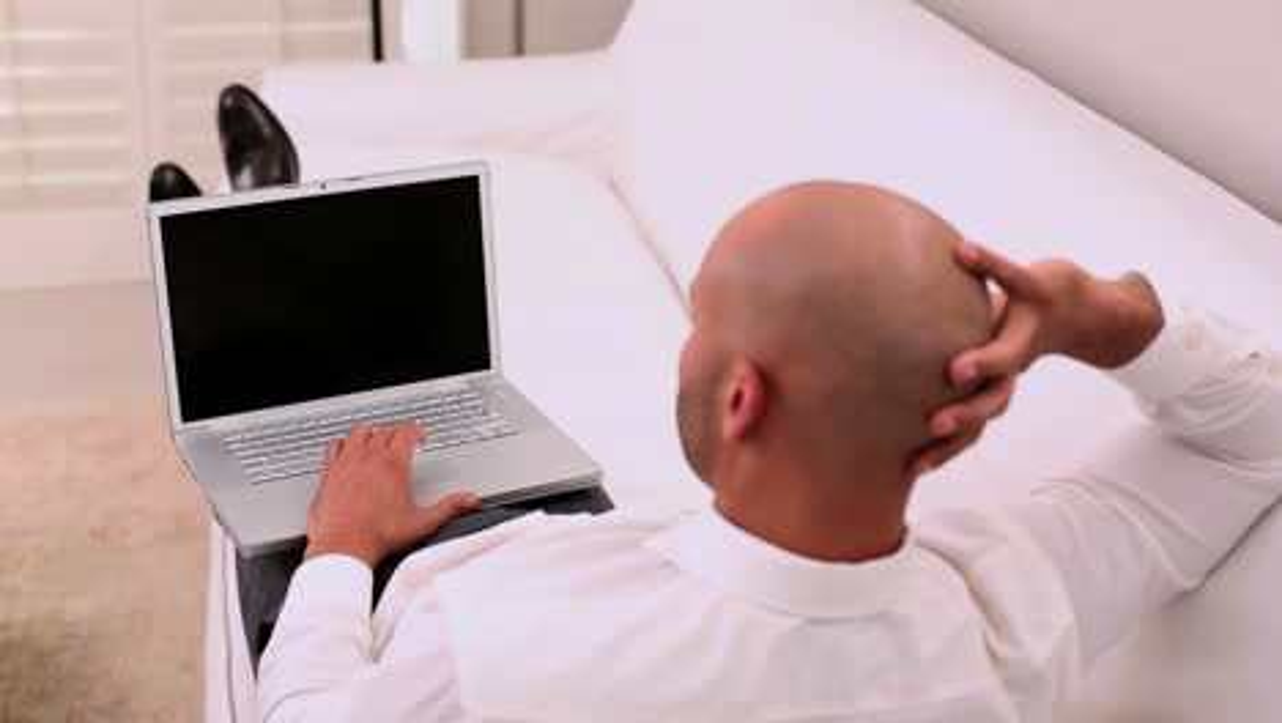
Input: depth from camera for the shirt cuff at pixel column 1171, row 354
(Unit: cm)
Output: 241.3 cm
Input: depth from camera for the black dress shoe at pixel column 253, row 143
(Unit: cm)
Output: 385.7 cm
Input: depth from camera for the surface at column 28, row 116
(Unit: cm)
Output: 484.2 cm
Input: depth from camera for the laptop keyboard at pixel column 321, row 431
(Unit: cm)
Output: 312.8 cm
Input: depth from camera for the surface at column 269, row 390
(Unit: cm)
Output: 315.0 cm
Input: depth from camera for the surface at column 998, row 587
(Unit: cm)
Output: 235.9 cm
